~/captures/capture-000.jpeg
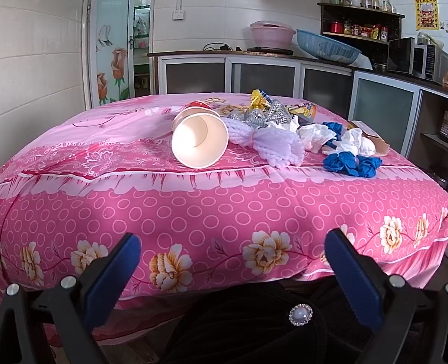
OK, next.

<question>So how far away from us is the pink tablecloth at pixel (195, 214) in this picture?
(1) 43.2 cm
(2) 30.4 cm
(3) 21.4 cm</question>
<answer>3</answer>
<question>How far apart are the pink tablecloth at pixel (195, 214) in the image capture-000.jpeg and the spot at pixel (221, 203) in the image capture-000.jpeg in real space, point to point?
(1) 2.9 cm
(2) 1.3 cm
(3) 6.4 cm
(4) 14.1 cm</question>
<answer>1</answer>
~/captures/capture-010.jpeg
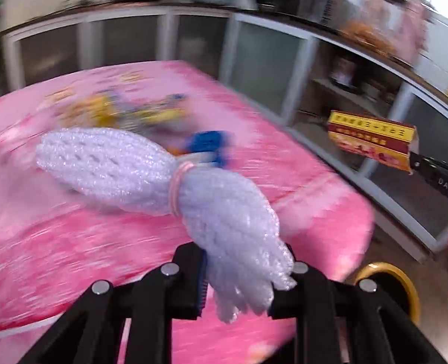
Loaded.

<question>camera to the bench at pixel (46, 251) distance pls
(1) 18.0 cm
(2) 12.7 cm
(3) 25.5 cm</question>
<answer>1</answer>
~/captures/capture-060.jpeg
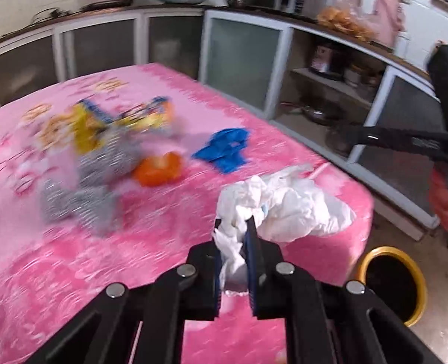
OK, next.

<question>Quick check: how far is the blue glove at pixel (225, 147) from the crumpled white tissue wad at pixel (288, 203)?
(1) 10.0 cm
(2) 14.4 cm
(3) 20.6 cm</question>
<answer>3</answer>
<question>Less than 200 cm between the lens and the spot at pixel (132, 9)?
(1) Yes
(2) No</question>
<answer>1</answer>
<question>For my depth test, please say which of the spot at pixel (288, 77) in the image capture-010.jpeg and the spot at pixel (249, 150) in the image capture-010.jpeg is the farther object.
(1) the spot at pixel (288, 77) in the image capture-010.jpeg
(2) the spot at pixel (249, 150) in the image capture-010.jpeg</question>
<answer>1</answer>
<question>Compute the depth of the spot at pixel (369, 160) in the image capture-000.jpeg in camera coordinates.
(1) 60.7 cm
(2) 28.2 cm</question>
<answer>2</answer>
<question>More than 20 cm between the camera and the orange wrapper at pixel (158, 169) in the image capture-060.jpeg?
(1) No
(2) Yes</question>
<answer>2</answer>
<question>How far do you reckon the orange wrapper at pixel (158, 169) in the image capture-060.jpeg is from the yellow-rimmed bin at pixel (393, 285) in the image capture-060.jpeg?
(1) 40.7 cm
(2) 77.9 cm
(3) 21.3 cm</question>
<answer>2</answer>
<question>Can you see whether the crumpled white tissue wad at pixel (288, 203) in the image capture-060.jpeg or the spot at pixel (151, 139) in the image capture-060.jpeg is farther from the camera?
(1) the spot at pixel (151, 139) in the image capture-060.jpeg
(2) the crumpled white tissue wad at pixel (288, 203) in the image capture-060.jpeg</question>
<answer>1</answer>
